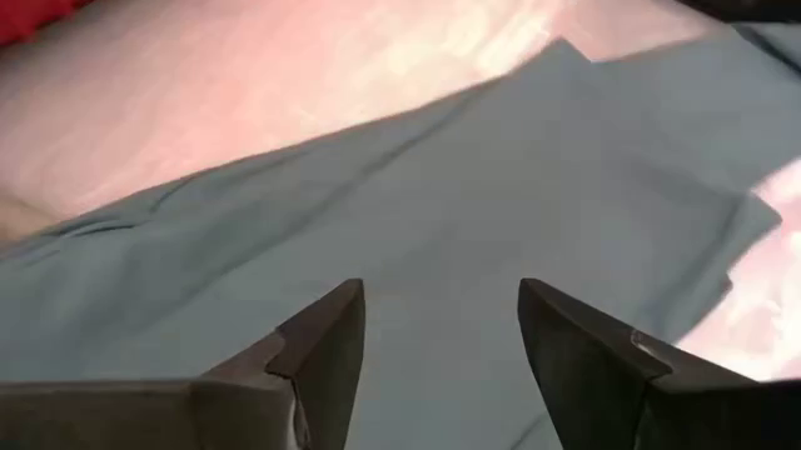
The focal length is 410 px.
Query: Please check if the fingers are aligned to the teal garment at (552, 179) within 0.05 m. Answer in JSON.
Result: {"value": false}
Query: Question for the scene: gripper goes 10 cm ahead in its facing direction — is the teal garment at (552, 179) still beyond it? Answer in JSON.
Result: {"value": true}
